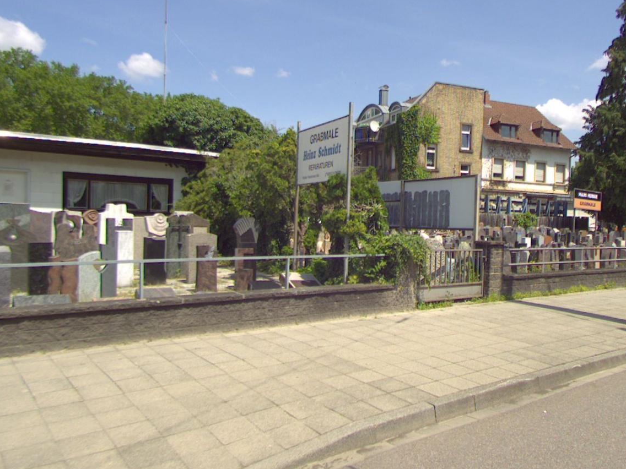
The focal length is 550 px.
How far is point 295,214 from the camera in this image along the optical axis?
10.7 meters

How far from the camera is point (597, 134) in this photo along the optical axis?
104 feet

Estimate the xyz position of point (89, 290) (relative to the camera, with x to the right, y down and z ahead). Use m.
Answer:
(-3.15, 0.76, 8.01)

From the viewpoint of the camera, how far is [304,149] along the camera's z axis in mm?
10316

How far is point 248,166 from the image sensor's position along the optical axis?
40.7ft

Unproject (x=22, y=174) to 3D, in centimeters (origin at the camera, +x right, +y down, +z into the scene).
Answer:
(-784, -158, 1545)

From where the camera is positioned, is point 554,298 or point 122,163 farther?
point 122,163

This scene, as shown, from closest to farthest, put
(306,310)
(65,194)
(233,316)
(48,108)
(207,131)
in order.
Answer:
(233,316) < (306,310) < (65,194) < (207,131) < (48,108)

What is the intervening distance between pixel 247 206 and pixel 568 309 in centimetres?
720

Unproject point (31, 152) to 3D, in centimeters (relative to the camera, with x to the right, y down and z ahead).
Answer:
(-756, -214, 1541)

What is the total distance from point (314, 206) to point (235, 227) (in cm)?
192

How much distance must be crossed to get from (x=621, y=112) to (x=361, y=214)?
27808 mm

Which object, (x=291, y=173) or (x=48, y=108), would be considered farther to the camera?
(x=48, y=108)

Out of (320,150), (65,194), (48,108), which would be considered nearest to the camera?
(320,150)

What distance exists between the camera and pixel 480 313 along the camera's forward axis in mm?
8144

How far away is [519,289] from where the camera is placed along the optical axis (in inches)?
391

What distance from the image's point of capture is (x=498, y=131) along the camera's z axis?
145 ft

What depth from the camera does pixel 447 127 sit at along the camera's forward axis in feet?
139

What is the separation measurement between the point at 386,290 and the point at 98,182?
11.4m

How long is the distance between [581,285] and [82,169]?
529 inches

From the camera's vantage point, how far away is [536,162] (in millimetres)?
45400

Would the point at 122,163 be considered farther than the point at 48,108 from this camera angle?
No

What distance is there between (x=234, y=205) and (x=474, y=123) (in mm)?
35033
